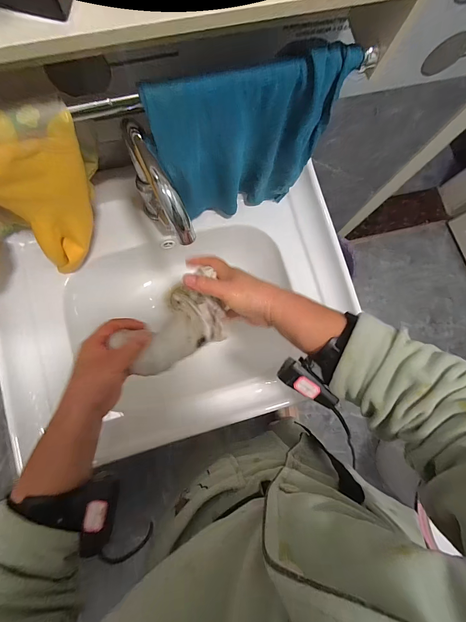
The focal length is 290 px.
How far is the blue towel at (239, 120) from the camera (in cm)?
43.7
